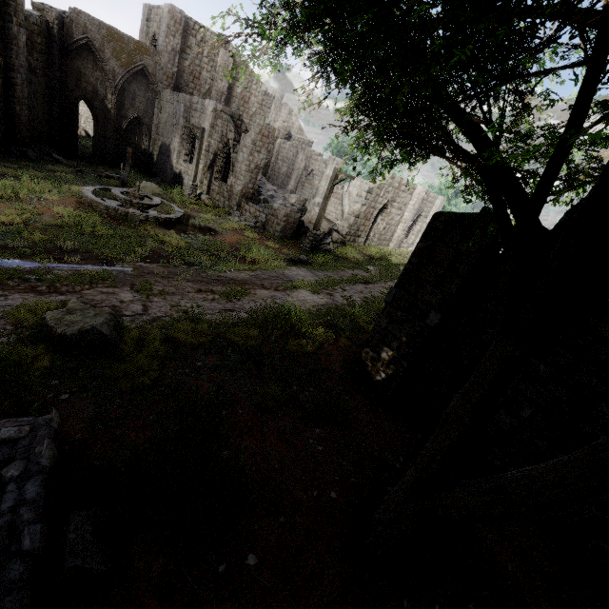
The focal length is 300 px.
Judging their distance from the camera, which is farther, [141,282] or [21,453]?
[141,282]

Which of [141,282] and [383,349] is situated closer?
[383,349]

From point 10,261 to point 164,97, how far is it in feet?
85.7

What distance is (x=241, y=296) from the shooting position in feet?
33.7

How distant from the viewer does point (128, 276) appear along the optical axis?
9.05 meters

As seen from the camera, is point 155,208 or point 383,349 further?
point 155,208

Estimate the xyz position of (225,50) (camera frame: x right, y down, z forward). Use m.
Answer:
(-7.42, -23.98, 28.80)

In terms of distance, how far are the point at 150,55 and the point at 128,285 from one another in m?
27.5

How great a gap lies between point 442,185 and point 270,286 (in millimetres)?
32687

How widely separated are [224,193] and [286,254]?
9347mm

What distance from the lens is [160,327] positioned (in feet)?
24.2

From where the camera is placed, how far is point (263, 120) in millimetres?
35156

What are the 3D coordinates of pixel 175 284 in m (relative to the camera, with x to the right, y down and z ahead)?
(-4.02, -0.61, 9.48)

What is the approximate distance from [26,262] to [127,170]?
41.1 feet

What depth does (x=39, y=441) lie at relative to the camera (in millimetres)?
3666

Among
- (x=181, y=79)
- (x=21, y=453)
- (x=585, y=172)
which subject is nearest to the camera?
(x=585, y=172)

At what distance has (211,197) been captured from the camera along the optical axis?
23234 millimetres

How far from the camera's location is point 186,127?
82.0 ft

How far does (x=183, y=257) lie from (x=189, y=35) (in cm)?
2723

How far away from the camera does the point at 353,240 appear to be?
24.2 meters

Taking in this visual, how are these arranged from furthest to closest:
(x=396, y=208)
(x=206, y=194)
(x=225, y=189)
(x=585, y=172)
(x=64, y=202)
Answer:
(x=396, y=208), (x=206, y=194), (x=225, y=189), (x=64, y=202), (x=585, y=172)

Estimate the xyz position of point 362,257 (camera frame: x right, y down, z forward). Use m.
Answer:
(4.08, -3.34, 21.59)

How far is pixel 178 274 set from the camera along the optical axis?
9969 mm
